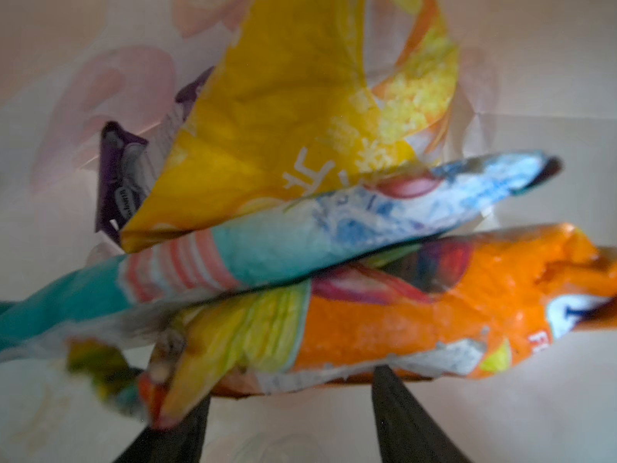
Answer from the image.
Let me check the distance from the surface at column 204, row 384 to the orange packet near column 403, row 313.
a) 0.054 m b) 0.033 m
a
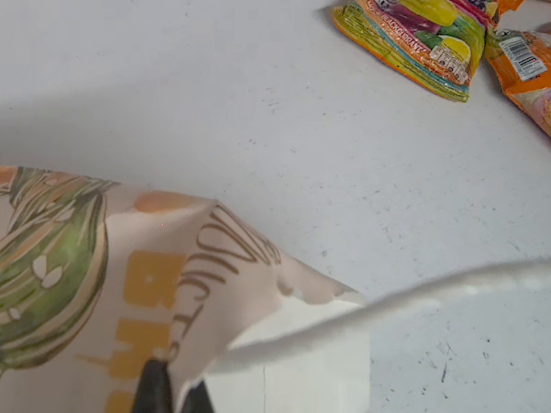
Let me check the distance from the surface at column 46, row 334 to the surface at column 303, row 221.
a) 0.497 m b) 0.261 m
b
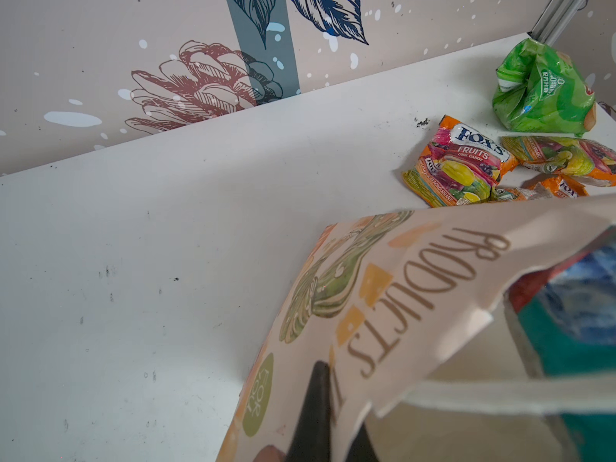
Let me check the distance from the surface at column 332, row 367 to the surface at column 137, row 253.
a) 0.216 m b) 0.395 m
b
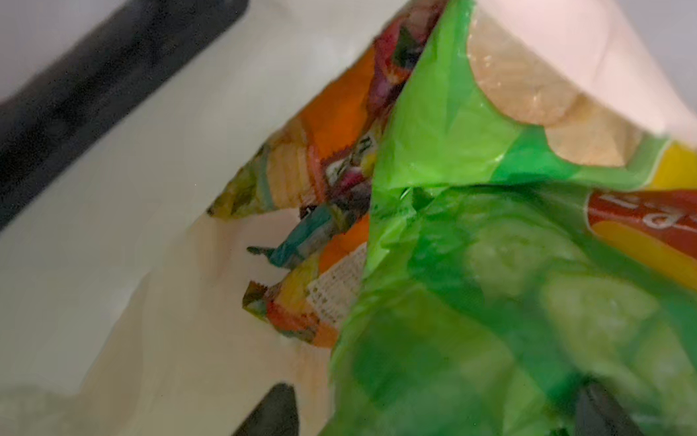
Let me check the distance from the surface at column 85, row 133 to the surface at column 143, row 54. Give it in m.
0.012 m
